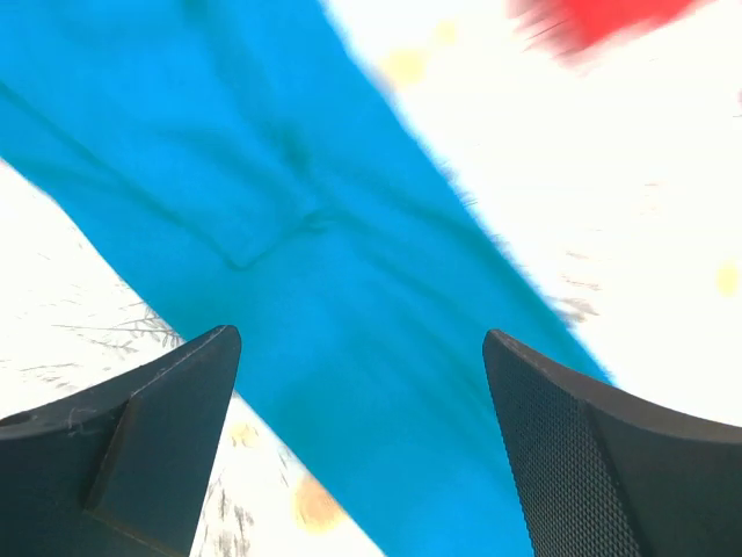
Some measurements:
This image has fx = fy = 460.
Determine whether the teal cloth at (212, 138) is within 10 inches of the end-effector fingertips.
yes

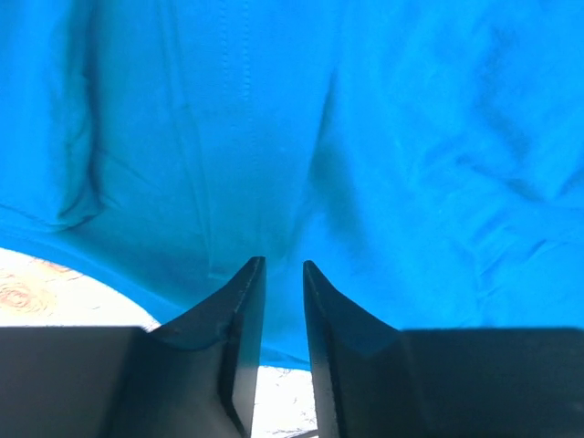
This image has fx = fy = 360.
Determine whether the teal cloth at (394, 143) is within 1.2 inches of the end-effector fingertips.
no

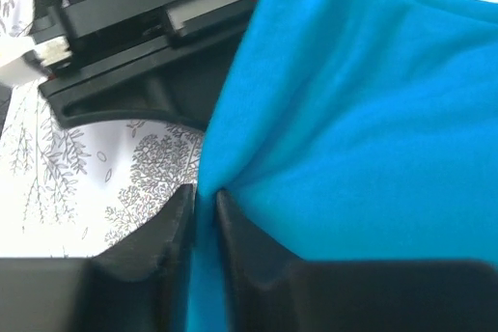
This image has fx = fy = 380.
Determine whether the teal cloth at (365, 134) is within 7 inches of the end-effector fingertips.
yes

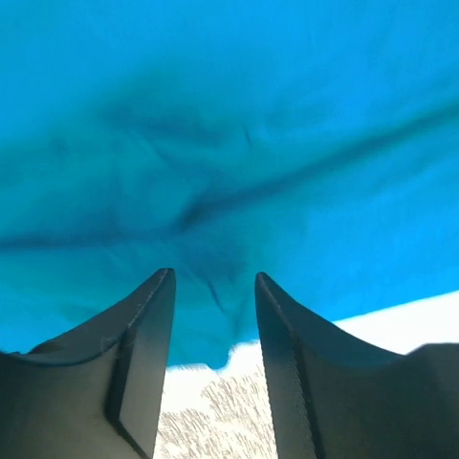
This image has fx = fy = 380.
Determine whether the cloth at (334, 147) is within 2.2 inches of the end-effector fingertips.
no

